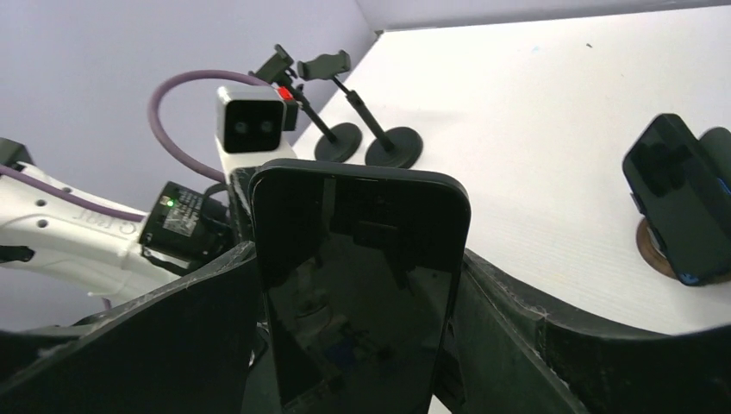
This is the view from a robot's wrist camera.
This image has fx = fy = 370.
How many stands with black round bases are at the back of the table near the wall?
Two stands
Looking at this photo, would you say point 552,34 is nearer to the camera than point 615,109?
no
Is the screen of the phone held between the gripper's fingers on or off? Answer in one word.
Off
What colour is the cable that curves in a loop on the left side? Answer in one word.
Purple
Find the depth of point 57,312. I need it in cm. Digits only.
71.0
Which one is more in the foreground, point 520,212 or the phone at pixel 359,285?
phone at pixel 359,285
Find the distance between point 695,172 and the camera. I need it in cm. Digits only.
30.2
